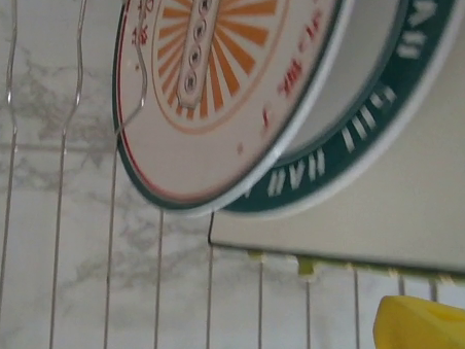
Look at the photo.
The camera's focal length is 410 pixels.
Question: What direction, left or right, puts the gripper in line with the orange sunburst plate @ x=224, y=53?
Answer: right

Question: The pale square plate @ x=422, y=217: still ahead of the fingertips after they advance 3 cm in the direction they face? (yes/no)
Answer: yes

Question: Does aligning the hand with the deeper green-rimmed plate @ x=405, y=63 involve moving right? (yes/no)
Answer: yes

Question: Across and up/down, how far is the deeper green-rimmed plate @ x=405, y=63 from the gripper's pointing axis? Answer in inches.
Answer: right by 2.9 in, then up by 1.8 in

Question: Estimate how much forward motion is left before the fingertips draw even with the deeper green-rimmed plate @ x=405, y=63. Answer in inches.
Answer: 2.4 in

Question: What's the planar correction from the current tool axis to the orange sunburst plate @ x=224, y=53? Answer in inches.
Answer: right by 0.8 in, then up by 1.6 in

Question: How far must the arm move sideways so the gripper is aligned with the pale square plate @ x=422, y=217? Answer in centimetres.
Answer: right by 8.6 cm

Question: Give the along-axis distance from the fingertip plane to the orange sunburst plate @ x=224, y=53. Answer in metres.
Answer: 0.110 m

